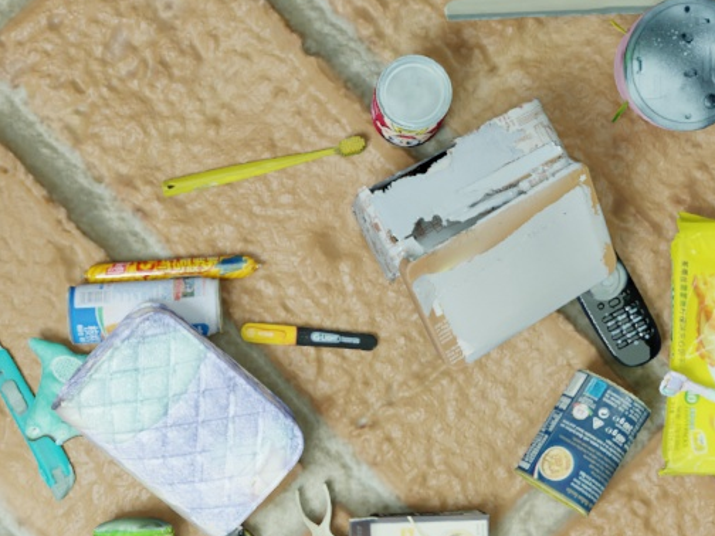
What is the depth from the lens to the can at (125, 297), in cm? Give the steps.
Edge pixels: (68, 316), (220, 304)
Real size parallel to the image plane ≈ 13.5 cm
Apparent size = sqrt((220 - 68)^2 + (316 - 304)^2) = 152 px
Focal length ≈ 1300 px
Distance = focal length * real size / apparent size = 1300 * 13.5 / 152 = 115.5 cm
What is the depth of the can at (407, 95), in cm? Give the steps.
Edge pixels: (411, 54), (411, 147)
Real size parallel to the image plane ≈ 8.2 cm
Apparent size = 147 - 54 = 93 px
Distance = focal length * real size / apparent size = 1300 * 8.2 / 93 = 114.6 cm
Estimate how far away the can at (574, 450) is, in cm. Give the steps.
Edge pixels: (620, 386), (550, 495)
Real size parallel to the image plane ≈ 11.4 cm
Apparent size = sqrt((620 - 550)^2 + (495 - 386)^2) = 130 px
Distance = focal length * real size / apparent size = 1300 * 11.4 / 130 = 114.0 cm
